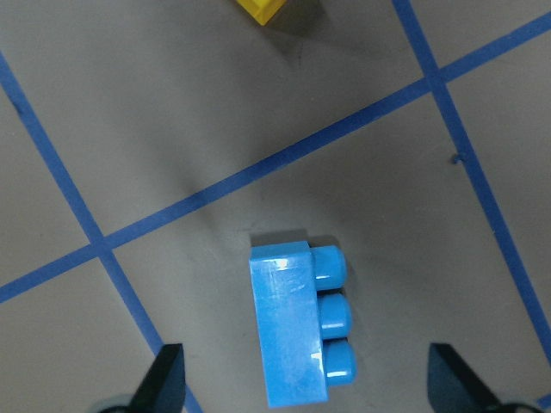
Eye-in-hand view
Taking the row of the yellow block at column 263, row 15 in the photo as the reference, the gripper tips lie below it.
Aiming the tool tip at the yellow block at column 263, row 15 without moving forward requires 0.8 in to the left and 6.2 in up.
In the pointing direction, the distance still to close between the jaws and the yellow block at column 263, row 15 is 3.2 in.
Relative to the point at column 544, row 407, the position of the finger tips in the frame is higher.
